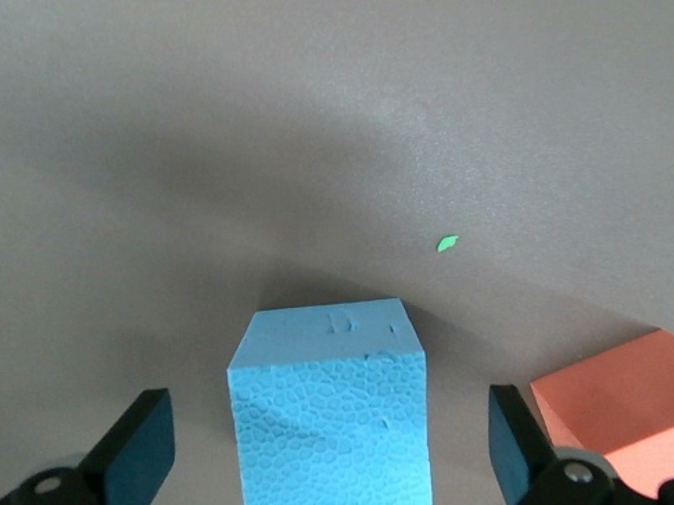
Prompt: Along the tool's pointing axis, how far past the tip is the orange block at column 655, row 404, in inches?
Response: Looks like 0.5 in.

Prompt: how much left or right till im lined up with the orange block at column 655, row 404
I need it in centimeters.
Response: 10.8 cm to the right to line up with the orange block at column 655, row 404.

